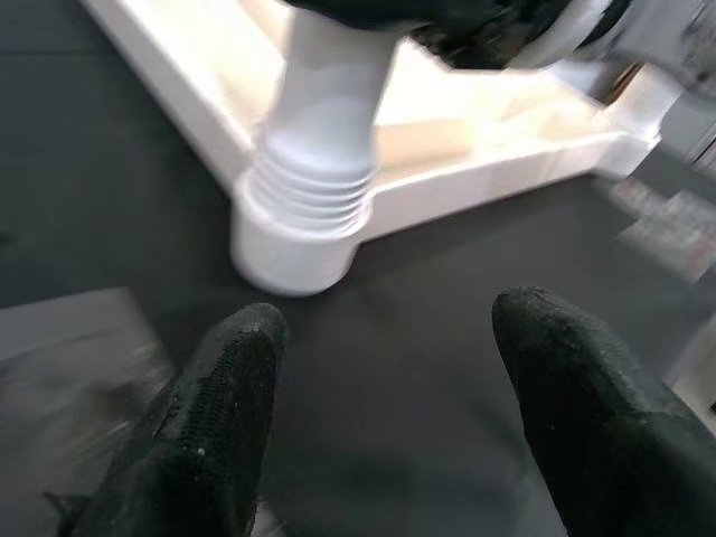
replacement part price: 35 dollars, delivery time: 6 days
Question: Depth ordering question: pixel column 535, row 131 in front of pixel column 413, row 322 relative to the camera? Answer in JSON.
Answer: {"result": false}

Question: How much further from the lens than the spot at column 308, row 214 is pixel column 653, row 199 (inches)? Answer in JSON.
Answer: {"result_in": 9.8}

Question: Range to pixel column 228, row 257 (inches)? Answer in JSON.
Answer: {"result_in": 8.6}

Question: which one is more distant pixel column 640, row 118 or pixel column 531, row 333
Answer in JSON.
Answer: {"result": "pixel column 640, row 118"}

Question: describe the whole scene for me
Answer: a white frame with a rounded, ringed post at its corner sits on a dark surface, with something dark up against the top of the post. two dark, textured gripper fingers reach in from the bottom of the view. the picture is fairly blurry, with some pale, shiny-looking items off to the sides.

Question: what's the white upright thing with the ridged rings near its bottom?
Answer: it looks like a white post or leg standing at the corner of a white frame.

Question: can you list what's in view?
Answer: there's a white frame with a ringed post, two dark gripper fingers, a dark surface, some blurry clear or greyish items at the sides, and a dark object at the top.

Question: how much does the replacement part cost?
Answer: 35 dollars

